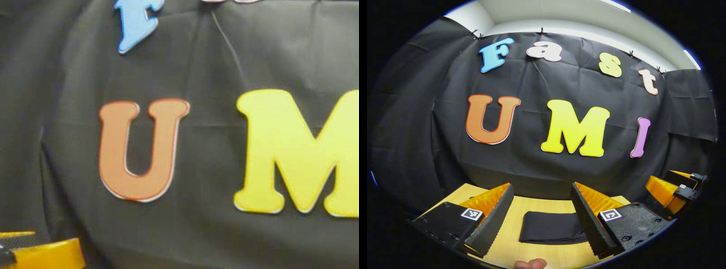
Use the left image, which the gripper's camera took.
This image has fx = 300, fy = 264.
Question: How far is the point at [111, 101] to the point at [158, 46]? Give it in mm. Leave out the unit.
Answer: 215

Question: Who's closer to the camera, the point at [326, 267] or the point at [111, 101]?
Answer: point at [326, 267]

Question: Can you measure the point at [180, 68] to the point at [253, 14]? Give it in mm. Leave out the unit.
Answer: 237

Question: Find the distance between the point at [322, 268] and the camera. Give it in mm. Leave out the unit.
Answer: 495

